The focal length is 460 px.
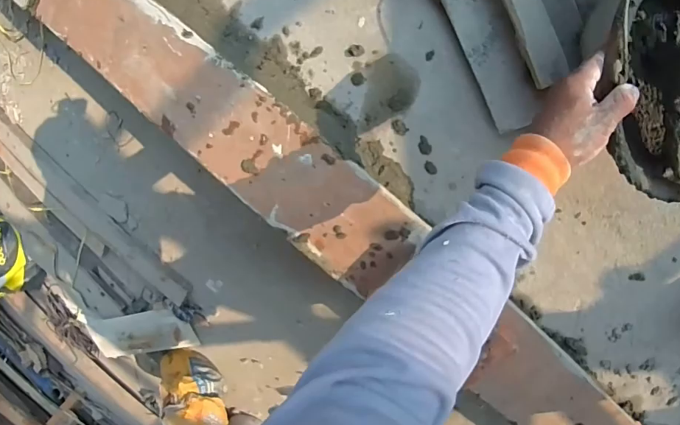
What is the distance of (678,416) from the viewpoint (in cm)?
62.3

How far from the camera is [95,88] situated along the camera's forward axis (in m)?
1.134

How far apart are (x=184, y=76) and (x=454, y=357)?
500mm

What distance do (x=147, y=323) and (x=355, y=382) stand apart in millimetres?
1251

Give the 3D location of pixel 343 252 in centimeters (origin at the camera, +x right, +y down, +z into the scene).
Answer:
(0.4, 5.3, 60.2)

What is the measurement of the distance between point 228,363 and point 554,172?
1.285 m

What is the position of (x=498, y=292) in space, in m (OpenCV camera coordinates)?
(0.118, 0.059, 0.320)

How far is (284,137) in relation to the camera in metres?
0.567

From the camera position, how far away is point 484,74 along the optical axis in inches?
20.76

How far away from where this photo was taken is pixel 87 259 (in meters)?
1.326

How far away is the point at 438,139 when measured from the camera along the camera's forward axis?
0.598 meters

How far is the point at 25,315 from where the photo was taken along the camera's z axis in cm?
152.7

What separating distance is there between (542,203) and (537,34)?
0.234 meters

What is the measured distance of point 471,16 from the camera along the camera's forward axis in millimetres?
504

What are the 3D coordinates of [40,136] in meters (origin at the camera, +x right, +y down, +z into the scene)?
(-1.035, -0.282, 1.304)

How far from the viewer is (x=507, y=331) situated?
0.534 metres

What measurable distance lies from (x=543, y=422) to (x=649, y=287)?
0.270 m
